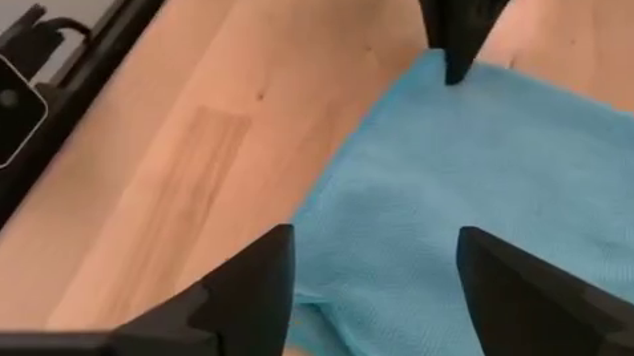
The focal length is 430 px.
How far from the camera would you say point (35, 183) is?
22.3 centimetres

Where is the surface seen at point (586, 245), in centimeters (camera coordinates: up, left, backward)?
(-3.3, -13.4, -20.6)

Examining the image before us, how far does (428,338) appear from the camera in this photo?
18.6cm

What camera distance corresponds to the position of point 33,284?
0.648 ft

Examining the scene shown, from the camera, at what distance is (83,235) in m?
0.21

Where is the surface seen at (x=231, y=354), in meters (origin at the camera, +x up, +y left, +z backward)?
(-0.026, 0.012, -0.063)

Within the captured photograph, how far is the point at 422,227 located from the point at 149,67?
7.31 inches

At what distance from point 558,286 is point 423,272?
5.25 inches

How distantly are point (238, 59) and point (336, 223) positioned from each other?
0.12 m

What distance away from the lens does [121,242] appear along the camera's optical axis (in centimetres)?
20.8

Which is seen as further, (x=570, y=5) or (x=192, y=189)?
(x=570, y=5)

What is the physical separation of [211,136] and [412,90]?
0.391 feet

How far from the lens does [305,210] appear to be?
216 mm

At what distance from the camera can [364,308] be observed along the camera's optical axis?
192 millimetres

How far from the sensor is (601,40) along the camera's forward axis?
0.28 m

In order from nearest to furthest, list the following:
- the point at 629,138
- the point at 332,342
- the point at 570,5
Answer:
the point at 332,342 → the point at 629,138 → the point at 570,5

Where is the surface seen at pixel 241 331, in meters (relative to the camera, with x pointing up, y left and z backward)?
(-0.024, 0.012, -0.067)

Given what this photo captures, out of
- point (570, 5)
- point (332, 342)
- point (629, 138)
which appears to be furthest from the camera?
point (570, 5)

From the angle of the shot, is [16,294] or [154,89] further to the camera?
[154,89]

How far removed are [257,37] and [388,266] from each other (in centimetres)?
16.7

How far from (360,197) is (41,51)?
0.629 feet

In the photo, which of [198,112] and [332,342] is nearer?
[332,342]

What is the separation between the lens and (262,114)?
245mm
